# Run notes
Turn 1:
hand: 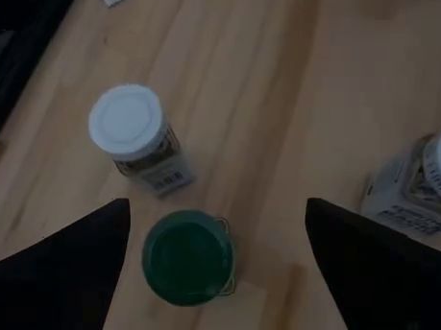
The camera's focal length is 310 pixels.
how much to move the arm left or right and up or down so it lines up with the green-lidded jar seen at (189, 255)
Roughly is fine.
Correction is 0.01 m left and 0.04 m down.

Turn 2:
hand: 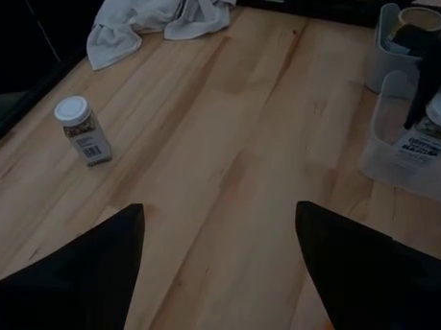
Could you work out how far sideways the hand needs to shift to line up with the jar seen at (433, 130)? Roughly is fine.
Estimate: 0.25 m right.

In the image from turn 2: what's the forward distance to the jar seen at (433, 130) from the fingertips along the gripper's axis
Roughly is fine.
About 0.23 m.

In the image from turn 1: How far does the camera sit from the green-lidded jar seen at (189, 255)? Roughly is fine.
About 0.15 m from the camera.

